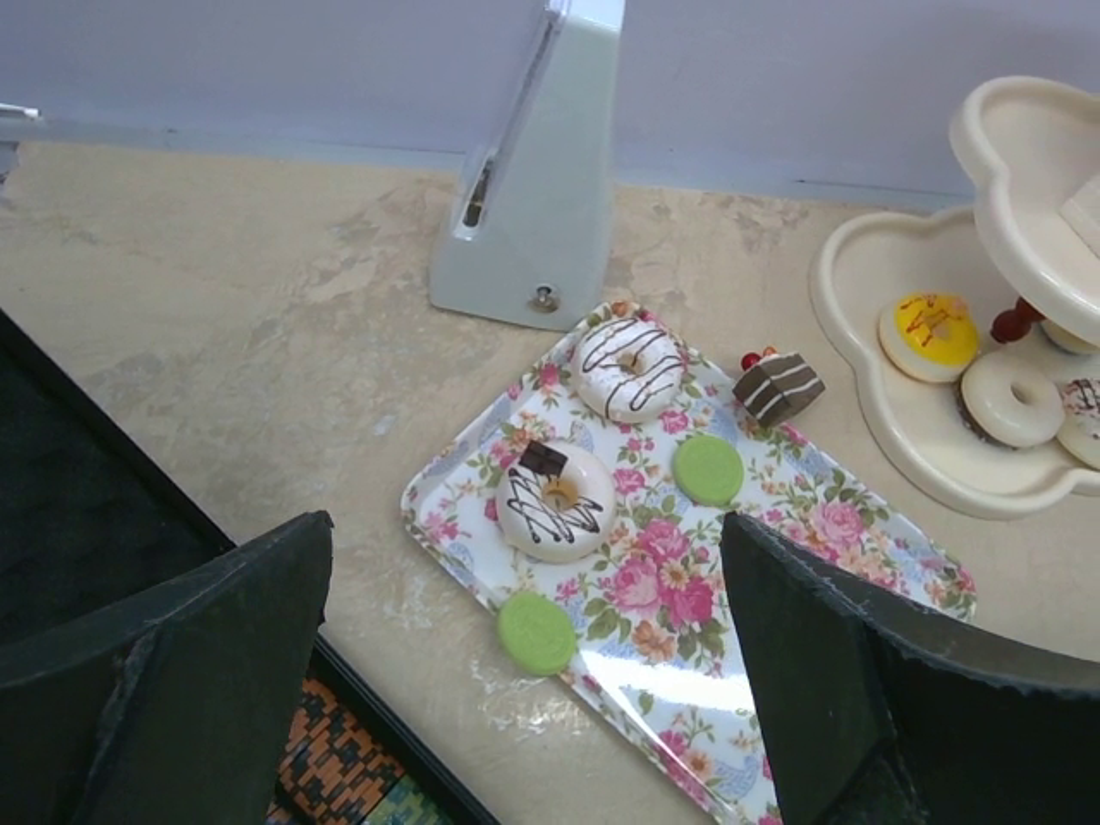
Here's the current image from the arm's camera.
Prompt: will need to grip the white donut @ x=628, y=365, how wide is it
Answer in cm.
Response: Approximately 6.8 cm.

Prompt: Taking depth into account, what's the distance between the floral tray @ x=659, y=666 and the chocolate cake @ x=777, y=387 (cm)?
Response: Approximately 17.5 cm.

Prompt: What distance is the white donut @ x=628, y=365 from the camera at (cm)?
Response: Approximately 40.8 cm.

